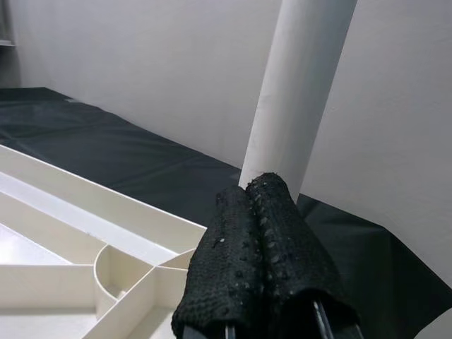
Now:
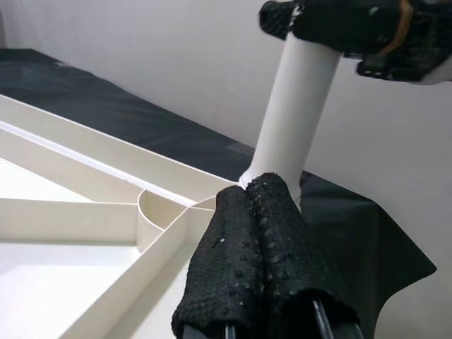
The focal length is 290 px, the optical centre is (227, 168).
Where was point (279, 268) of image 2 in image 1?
on the gripper
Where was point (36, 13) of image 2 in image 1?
[50, 55]
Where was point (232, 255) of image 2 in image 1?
on the gripper
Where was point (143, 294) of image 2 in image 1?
out of view
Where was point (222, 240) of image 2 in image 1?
on the gripper
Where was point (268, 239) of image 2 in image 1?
on the gripper
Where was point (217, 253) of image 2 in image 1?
on the gripper
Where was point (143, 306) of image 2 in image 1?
out of view
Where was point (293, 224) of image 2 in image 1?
on the gripper
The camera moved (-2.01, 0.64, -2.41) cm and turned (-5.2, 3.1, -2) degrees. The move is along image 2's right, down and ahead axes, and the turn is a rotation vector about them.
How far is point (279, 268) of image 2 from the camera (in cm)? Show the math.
In image 1: it moves with the camera, so can't triangulate
Depth ≈ 5.8 cm
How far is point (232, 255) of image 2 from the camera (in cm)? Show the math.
In image 1: it moves with the camera, so can't triangulate
Depth ≈ 5.9 cm
